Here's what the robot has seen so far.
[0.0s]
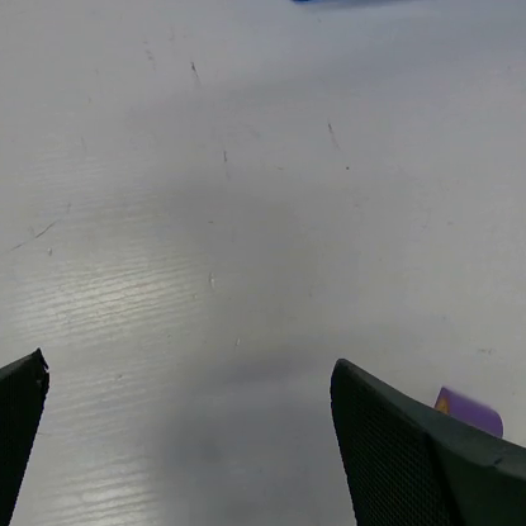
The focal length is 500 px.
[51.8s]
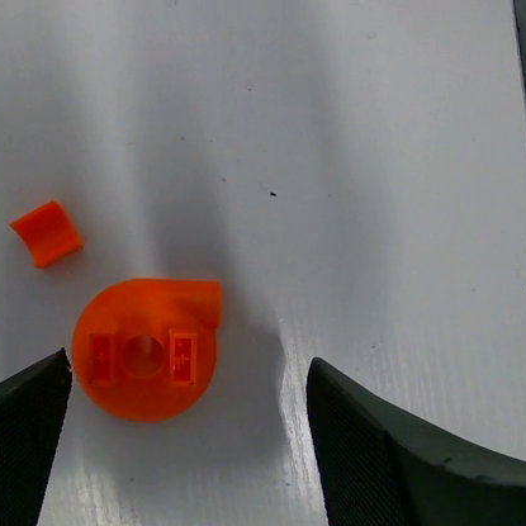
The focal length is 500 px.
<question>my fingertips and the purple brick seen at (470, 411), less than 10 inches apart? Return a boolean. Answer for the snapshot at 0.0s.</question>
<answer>true</answer>
